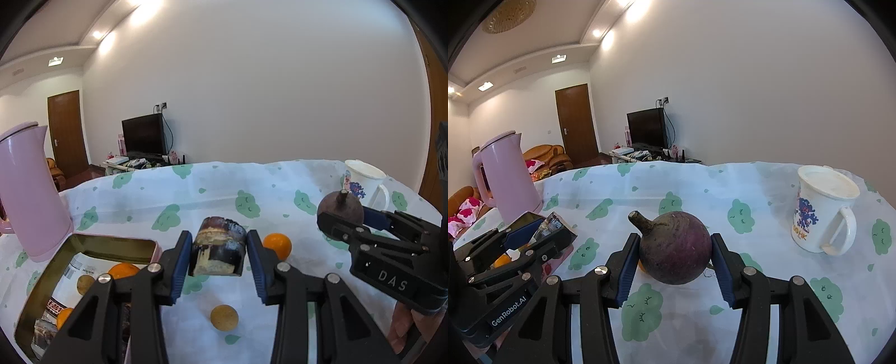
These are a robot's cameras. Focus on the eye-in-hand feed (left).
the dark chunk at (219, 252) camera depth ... 10 centimetres
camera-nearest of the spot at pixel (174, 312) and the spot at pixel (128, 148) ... The spot at pixel (174, 312)
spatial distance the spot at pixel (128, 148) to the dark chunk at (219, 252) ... 225 centimetres
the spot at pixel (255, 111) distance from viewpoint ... 118 centimetres
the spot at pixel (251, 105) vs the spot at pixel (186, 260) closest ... The spot at pixel (186, 260)
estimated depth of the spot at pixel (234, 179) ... 34 centimetres
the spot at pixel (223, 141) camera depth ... 142 centimetres
